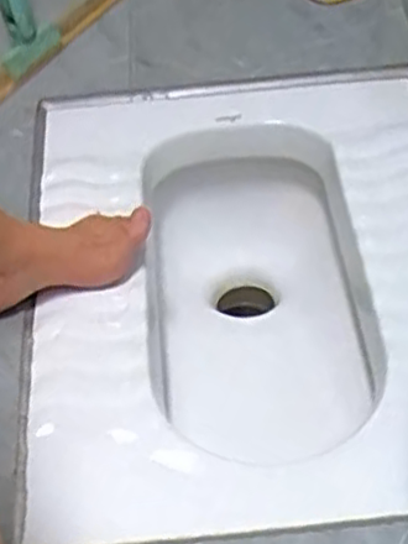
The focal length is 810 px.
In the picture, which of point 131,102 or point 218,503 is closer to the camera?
point 218,503

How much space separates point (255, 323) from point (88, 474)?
357mm

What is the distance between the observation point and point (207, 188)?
96.3 cm

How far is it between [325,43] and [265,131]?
145mm

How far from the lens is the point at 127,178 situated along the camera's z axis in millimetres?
895

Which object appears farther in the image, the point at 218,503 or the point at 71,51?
the point at 71,51

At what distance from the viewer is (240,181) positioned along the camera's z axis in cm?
95.5

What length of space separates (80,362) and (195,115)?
370mm

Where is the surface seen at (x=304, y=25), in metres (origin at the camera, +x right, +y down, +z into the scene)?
(0.122, -0.294, 1.013)

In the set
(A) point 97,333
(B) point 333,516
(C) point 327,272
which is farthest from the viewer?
(C) point 327,272

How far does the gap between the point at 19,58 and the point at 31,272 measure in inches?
13.58

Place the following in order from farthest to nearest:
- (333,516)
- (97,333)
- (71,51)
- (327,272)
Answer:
(71,51) > (327,272) > (97,333) > (333,516)

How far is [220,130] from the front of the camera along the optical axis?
932 mm

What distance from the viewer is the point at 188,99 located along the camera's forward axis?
0.943 meters

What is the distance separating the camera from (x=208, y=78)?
953 millimetres

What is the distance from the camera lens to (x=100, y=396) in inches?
26.44

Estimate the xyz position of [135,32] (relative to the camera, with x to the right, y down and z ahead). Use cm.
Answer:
(-8.6, -29.8, 106.2)

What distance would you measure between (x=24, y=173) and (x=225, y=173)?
0.747ft

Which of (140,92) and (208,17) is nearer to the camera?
(140,92)

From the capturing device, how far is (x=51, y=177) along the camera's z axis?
2.969 feet

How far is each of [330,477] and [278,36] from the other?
607 millimetres

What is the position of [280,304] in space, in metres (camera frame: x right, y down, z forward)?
(0.088, 0.039, 0.932)

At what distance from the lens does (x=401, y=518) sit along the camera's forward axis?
572mm
